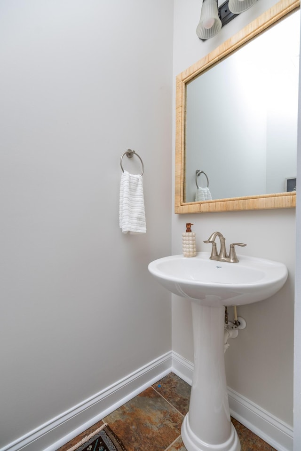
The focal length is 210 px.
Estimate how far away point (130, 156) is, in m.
1.13
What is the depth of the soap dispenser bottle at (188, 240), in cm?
111.5
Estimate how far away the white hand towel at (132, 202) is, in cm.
107.1
